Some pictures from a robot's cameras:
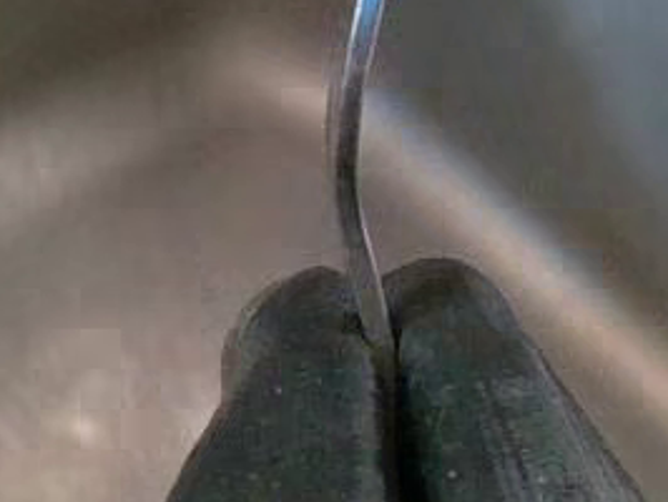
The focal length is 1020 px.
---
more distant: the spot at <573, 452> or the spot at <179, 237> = spot at <179, 237>
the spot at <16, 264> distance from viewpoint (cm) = 31.6
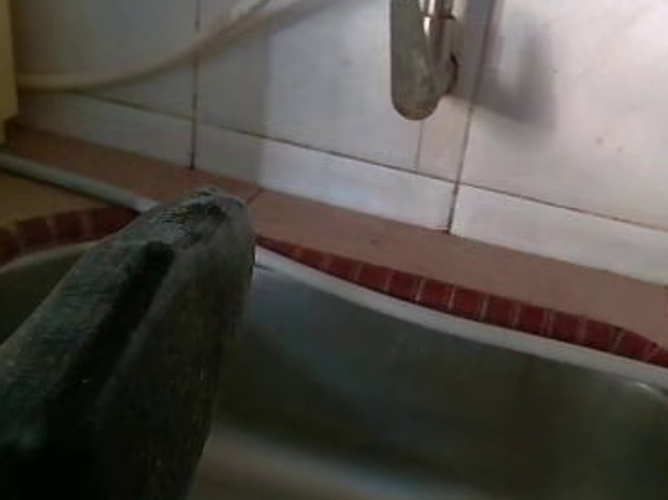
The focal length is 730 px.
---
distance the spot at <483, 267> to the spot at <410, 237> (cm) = 5.4
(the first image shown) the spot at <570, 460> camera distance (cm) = 6.5
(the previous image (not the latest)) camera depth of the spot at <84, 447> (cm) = 29.1
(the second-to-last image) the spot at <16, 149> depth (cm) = 32.8
